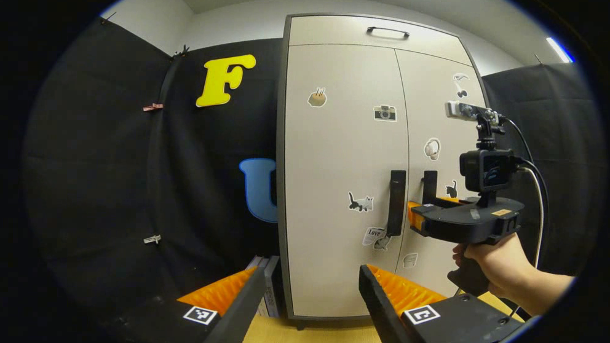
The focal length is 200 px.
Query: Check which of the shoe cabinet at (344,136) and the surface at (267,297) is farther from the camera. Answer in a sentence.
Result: The surface at (267,297) is the farther one.
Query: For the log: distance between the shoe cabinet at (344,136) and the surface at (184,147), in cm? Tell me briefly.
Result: approx 72.3 centimeters
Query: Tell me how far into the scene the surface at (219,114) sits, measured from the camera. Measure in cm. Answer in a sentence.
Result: It's roughly 80.0 centimeters from the lens.
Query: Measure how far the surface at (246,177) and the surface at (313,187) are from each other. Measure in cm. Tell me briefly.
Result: 50.2 centimeters
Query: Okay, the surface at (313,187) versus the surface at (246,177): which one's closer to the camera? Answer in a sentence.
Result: Pretty sure it's the surface at (313,187).
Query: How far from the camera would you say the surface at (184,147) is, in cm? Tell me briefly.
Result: Roughly 76.3 centimeters from the viewpoint.
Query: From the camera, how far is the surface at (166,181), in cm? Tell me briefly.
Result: 75.4 centimeters from the camera.
